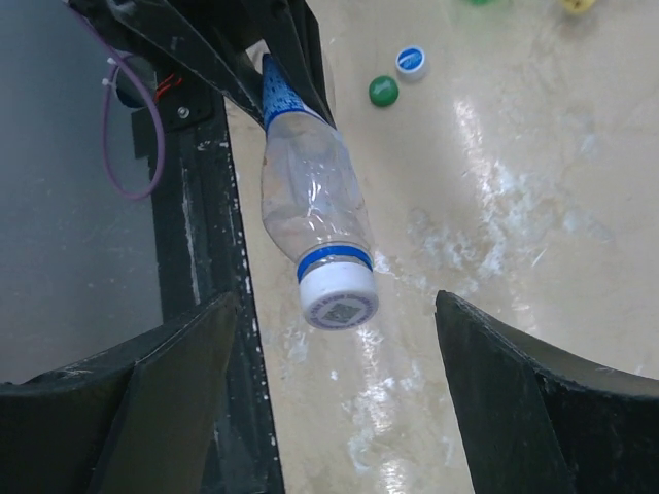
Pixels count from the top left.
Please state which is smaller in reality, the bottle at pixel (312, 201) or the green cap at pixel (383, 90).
the green cap
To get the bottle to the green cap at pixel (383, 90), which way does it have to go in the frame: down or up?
up
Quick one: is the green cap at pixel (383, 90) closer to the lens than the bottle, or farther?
farther
